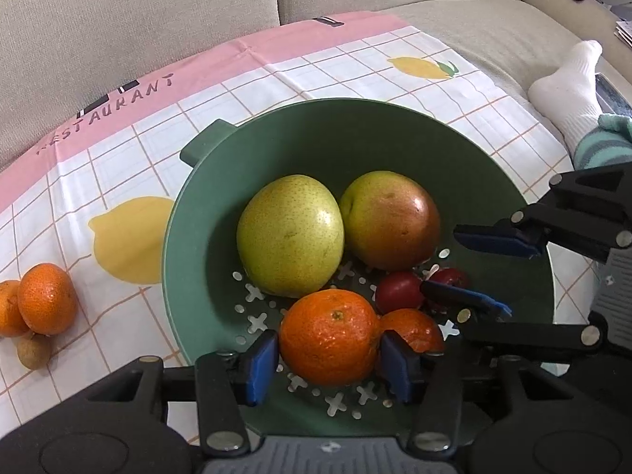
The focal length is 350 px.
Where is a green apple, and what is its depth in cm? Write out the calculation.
Pixel: (289, 234)
Edges: (240, 257), (340, 217)
Size in the image = √((340 - 240)² + (257 - 217)²) = 108 px
True size ≈ 6.0 cm
Distance from the camera = focal length × true size / size in the image = 350 × 6.0 / 108 = 19.4 cm
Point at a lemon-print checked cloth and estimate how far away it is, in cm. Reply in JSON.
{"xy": [87, 200], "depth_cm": 24.2}
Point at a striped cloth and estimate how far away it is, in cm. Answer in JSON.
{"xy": [618, 140], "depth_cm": 27.2}
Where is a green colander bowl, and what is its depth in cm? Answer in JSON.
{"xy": [331, 140], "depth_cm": 21.7}
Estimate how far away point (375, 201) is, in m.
0.201
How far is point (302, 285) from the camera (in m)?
0.192
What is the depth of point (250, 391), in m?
0.100
